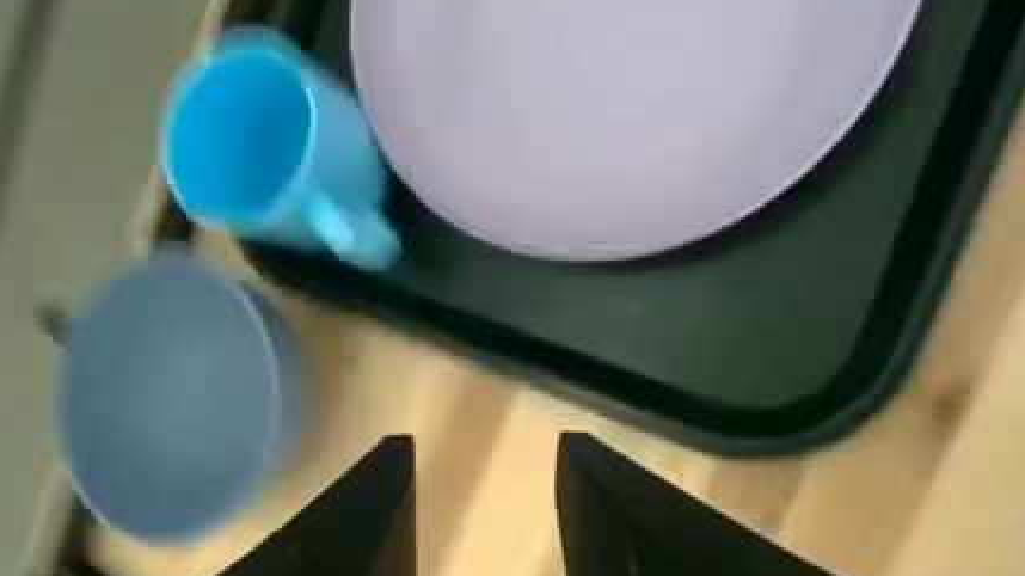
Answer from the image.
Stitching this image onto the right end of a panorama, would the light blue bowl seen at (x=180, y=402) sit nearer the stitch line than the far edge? yes
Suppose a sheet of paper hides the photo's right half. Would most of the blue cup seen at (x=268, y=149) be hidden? no
